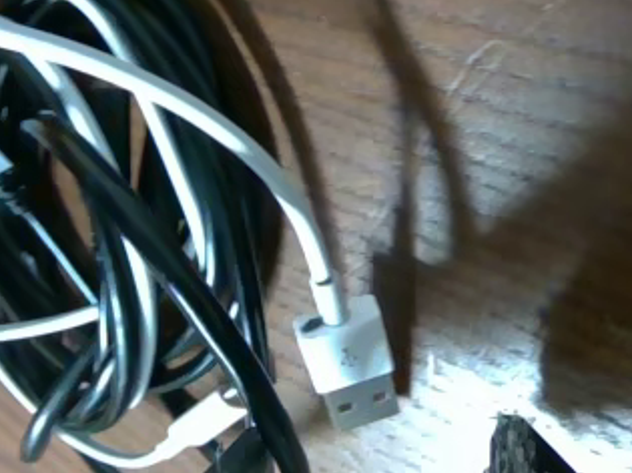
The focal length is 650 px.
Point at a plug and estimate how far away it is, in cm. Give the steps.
Location: (344, 347)
Opposite edges: (312, 376), (391, 351)
Apparent size = √((391 − 312)² + (376 − 351)²) = 83 px
Physical size ≈ 1.4 cm
Depth = focal length × physical size ÷ apparent size = 650 × 1.4 ÷ 83 = 11.0 cm
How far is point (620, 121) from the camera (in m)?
0.083
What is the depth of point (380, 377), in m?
0.111
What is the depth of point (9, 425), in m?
0.209
